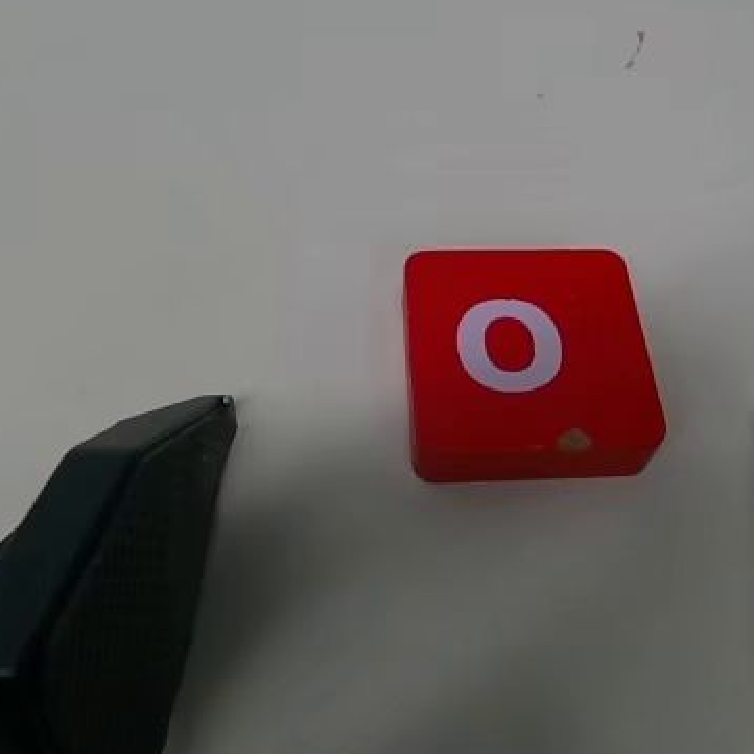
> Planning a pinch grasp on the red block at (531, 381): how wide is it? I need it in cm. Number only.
3.2
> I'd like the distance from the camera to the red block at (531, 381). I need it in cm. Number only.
10.7
